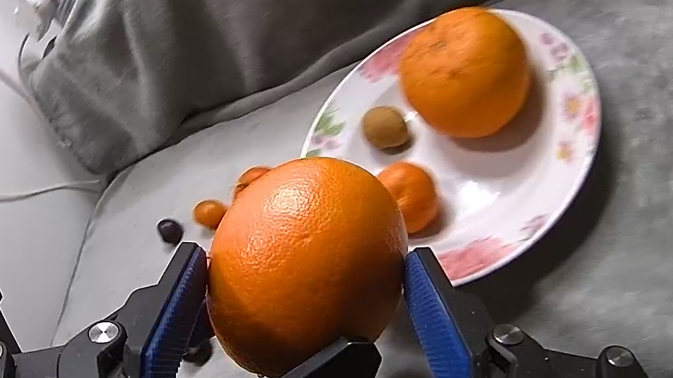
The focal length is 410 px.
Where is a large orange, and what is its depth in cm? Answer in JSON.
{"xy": [306, 252], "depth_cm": 10.2}
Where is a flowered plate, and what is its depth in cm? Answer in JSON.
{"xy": [510, 184], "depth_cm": 18.9}
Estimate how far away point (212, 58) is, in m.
0.394
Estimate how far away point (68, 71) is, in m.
0.443
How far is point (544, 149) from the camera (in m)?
0.176
